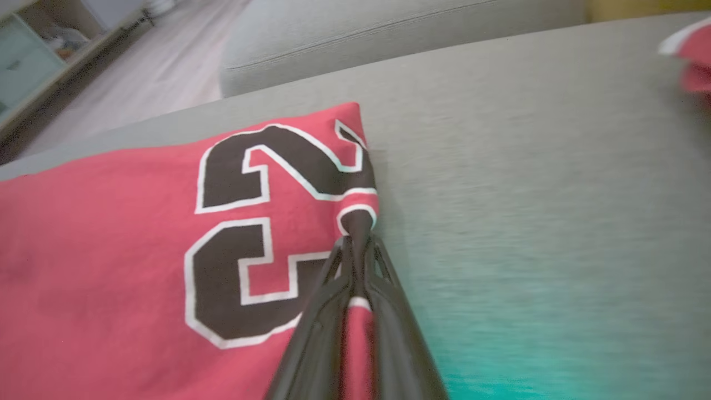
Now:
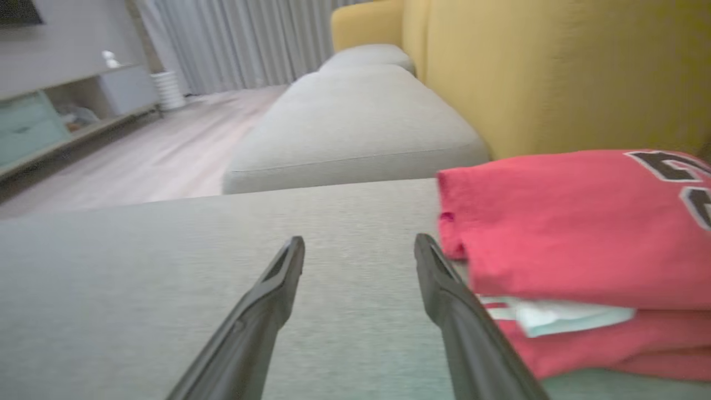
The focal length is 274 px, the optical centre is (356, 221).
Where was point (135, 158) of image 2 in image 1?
[136, 77]
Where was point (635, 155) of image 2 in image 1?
out of view
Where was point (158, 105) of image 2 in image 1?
[145, 11]
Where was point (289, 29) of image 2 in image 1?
out of view
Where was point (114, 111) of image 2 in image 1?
[102, 27]
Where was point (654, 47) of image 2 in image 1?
out of view
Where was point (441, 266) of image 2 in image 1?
on the gripper
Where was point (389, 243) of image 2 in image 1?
[483, 145]
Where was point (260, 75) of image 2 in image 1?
out of view
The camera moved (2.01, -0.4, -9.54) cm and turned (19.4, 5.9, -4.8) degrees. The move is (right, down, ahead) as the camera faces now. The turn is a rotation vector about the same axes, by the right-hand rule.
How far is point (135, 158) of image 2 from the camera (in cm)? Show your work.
In image 1: (136, 77)
Lens distortion: small
With the camera's turn undone = (136, 77) rotated by (-19.4, -5.9, 4.8) degrees = (126, 156)
Shift in x = 126 - 135 = -9 px, too small to triangulate
Depth ≈ 172.3 cm
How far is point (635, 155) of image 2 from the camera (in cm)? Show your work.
In image 1: out of view, so can't triangulate
Depth ≈ 19.8 cm
